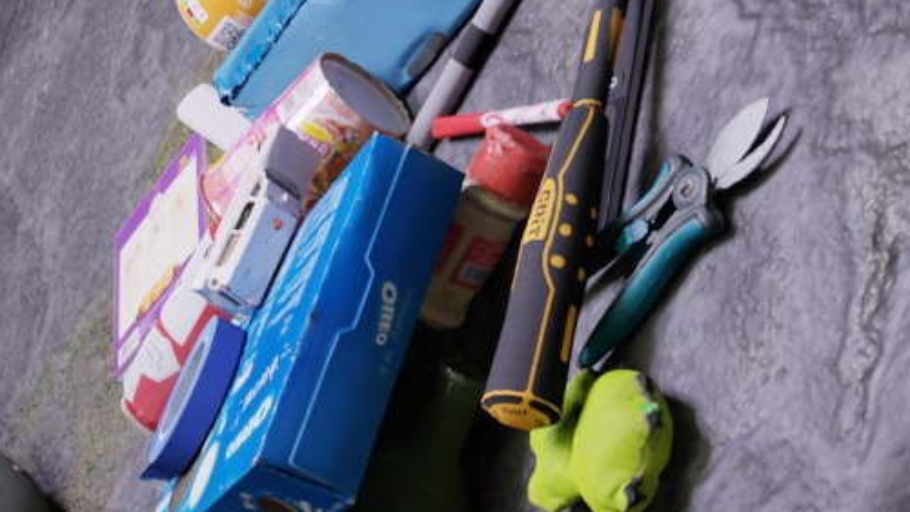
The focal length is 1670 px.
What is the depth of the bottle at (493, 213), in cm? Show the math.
Opposite edges: (521, 128), (446, 328)
Real size across the line of sight ≈ 11.2 cm
Size in pixels = √((521 − 446)² + (328 − 128)²) = 214 px
Depth = focal length × real size / size in pixels = 1670 × 11.2 / 214 = 87.4 cm
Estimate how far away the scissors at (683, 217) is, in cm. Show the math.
Opposite edges: (789, 113), (576, 362)
Real size across the line of sight ≈ 14.9 cm
Size in pixels = √((789 − 576)² + (362 − 113)²) = 328 px
Depth = focal length × real size / size in pixels = 1670 × 14.9 / 328 = 75.9 cm
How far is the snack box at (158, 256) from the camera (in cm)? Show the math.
Opposite edges: (201, 141), (117, 375)
Real size across the line of sight ≈ 18.1 cm
Size in pixels = √((201 − 117)² + (375 − 141)²) = 249 px
Depth = focal length × real size / size in pixels = 1670 × 18.1 / 249 = 121.4 cm
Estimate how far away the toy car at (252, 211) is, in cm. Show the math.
Opposite edges: (311, 144), (213, 305)
Real size across the line of sight ≈ 10.6 cm
Size in pixels = √((311 − 213)² + (305 − 144)²) = 188 px
Depth = focal length × real size / size in pixels = 1670 × 10.6 / 188 = 94.2 cm
